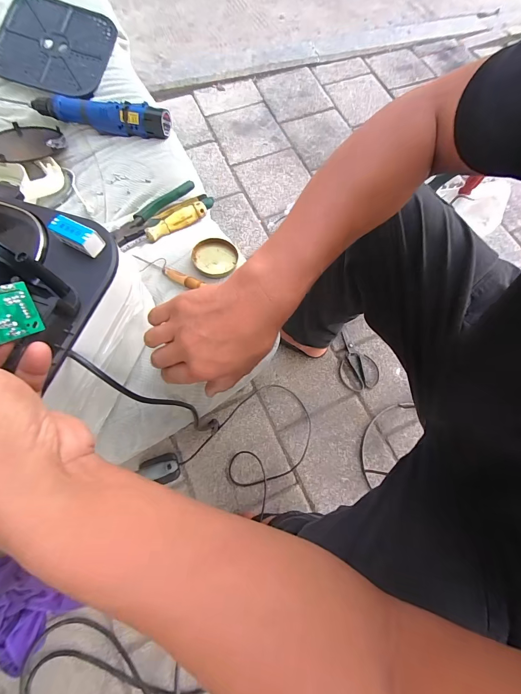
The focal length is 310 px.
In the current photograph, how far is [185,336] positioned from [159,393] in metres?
0.156

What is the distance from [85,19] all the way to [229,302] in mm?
796

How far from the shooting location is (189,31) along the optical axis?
3.785 ft

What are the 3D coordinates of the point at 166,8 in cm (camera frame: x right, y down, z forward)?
(-37.9, -136.1, 118.4)

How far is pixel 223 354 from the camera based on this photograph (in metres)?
0.297

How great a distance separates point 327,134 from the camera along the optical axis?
1.118 metres

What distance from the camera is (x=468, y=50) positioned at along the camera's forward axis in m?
1.330

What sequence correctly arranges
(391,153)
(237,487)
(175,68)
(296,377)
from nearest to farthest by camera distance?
1. (391,153)
2. (237,487)
3. (296,377)
4. (175,68)

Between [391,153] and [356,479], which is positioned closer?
[391,153]

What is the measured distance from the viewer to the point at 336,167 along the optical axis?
28.7 cm

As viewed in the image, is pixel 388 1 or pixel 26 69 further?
pixel 388 1

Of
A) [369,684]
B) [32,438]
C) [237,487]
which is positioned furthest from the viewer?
[237,487]

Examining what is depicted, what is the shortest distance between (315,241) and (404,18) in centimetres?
181.7

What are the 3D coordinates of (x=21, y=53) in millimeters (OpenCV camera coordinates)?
(-477, -585, 580)

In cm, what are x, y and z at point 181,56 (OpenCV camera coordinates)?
(-29.7, -108.5, 111.1)

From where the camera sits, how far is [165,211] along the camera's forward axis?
1.724 ft

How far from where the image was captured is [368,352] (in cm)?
90.4

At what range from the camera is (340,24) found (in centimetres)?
129.0

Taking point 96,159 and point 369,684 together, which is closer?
point 369,684

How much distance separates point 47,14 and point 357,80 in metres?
1.105

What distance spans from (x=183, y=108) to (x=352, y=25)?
887mm

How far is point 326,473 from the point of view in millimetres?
806

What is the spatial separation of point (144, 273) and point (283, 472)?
23.21 inches
